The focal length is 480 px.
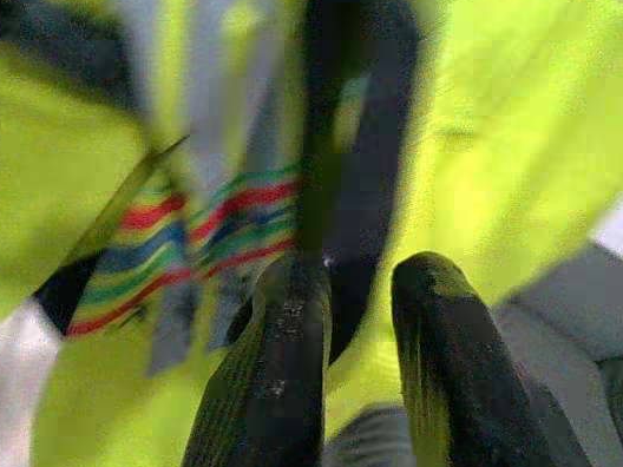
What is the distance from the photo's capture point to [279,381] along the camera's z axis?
0.06 metres

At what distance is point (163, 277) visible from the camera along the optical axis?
218 millimetres

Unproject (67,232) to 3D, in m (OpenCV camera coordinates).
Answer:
(-0.104, 0.000, 0.205)

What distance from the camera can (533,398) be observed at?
0.06 m

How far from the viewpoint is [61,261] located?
0.21 m

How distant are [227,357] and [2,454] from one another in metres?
0.81

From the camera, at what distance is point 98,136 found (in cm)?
18.3

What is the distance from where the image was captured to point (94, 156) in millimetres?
188

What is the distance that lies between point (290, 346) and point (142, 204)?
152 mm

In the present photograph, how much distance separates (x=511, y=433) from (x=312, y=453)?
0.080 feet

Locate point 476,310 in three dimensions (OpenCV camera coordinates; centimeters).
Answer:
(2.5, 1.2, 7.3)

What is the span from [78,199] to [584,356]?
90.1 centimetres

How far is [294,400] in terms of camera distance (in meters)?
0.06

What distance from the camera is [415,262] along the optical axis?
0.09 metres

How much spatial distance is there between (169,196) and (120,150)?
0.082 feet

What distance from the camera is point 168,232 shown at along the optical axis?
0.672 ft

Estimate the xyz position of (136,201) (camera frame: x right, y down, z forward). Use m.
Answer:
(-0.073, -0.014, 0.198)
